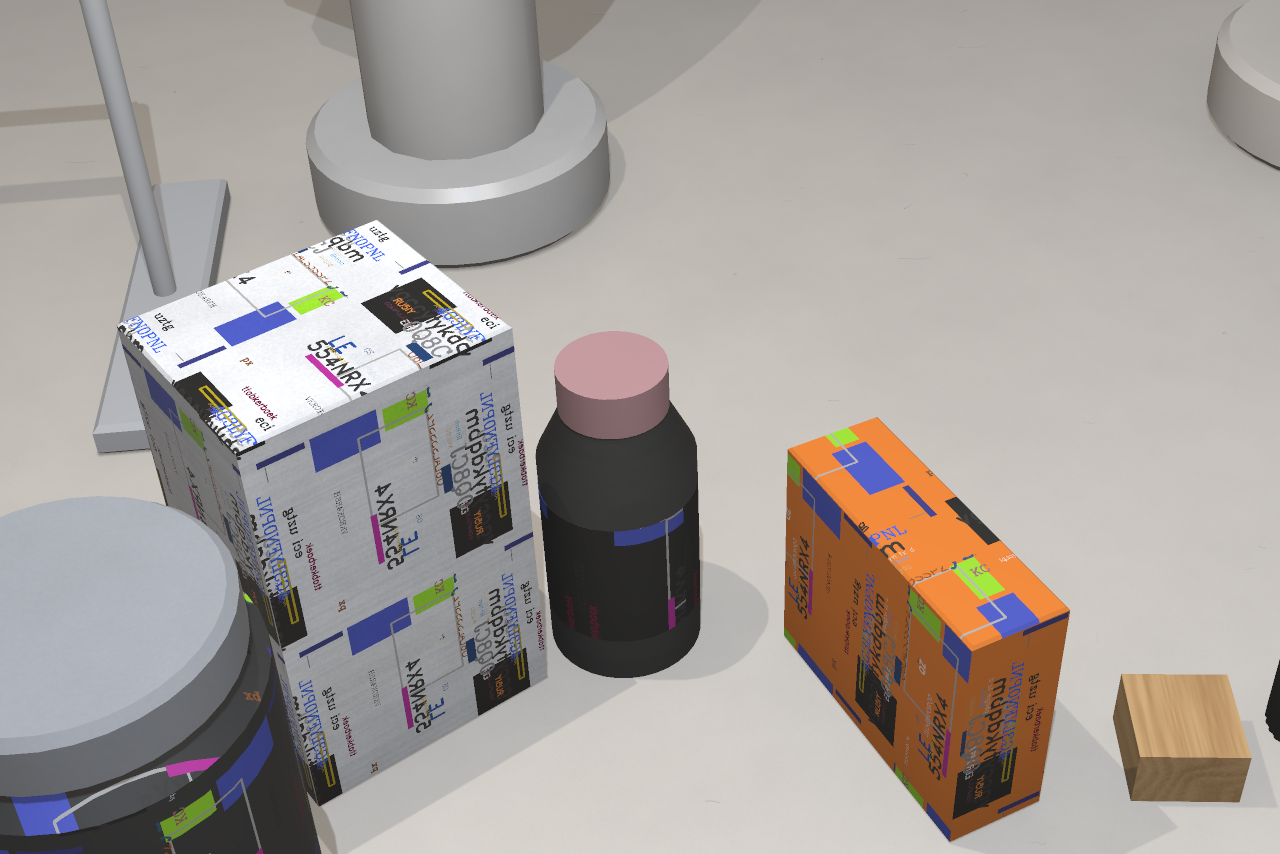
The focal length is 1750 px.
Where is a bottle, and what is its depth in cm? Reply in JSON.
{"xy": [619, 509], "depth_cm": 46.1}
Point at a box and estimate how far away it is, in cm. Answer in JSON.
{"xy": [355, 488], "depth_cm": 41.9}
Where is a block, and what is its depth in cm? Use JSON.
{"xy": [1180, 738], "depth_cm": 45.4}
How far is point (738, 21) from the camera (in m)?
0.825
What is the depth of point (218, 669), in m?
0.316
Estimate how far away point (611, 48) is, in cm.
80.8
